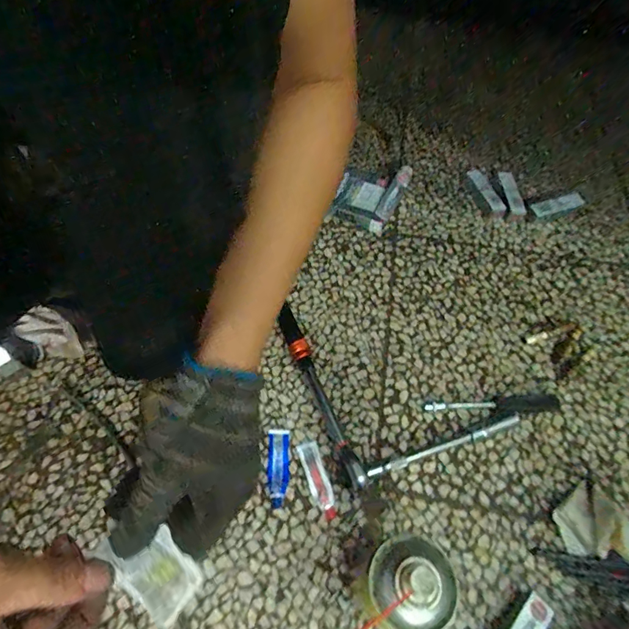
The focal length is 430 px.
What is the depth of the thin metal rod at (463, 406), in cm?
53.0
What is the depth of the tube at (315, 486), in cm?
48.0
